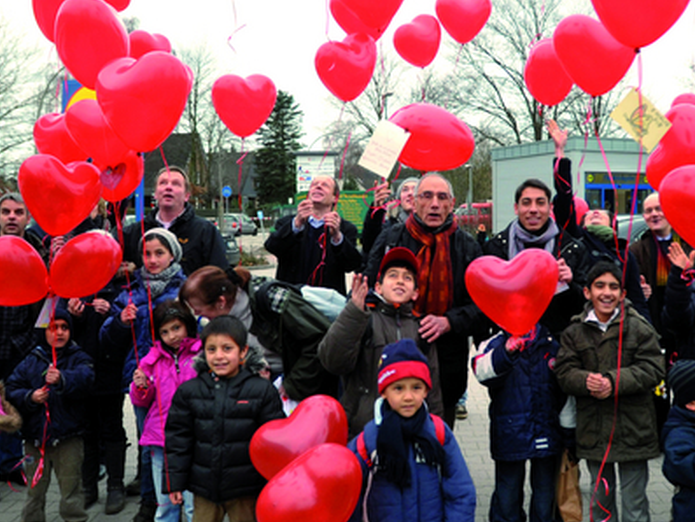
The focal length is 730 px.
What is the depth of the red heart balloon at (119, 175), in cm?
428.5
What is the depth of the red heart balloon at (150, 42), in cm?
477.7
